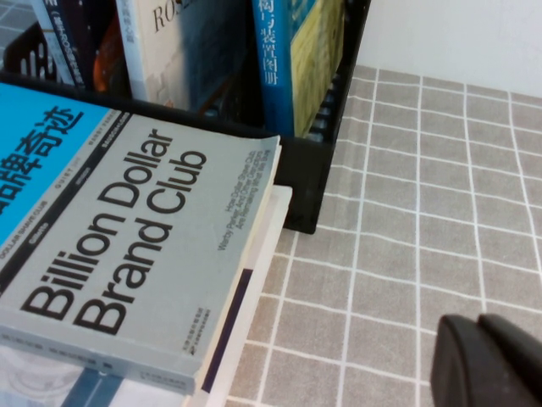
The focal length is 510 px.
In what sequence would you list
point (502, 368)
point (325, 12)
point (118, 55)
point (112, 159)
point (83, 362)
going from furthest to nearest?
point (325, 12) > point (118, 55) > point (112, 159) > point (83, 362) > point (502, 368)

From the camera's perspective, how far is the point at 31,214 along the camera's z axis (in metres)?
0.291

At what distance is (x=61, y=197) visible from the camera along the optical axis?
0.301 meters

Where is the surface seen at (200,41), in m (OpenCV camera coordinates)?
(-0.060, -0.149, 0.446)

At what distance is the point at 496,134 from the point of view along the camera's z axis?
1.748ft

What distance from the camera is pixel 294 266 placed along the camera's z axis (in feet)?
1.279

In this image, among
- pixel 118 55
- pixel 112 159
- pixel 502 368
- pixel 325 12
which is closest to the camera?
pixel 502 368

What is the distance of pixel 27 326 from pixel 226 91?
7.99 inches

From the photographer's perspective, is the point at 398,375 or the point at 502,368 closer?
the point at 502,368

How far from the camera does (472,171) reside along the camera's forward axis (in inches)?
19.27

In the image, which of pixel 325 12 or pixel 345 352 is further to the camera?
pixel 325 12

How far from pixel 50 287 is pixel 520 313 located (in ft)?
1.059

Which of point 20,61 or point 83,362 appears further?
point 20,61

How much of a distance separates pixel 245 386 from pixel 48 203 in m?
0.161

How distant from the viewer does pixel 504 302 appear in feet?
1.276

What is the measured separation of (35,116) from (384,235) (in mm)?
275

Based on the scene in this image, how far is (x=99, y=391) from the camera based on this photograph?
0.253m

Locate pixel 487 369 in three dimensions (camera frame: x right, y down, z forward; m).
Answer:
(0.038, 0.027, 0.090)

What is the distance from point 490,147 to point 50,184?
411 millimetres

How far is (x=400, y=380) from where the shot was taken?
0.338 meters

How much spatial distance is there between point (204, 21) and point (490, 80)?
0.334 meters

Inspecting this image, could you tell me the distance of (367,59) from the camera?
0.589 meters

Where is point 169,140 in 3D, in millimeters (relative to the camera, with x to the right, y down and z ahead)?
(-66, -49, 343)
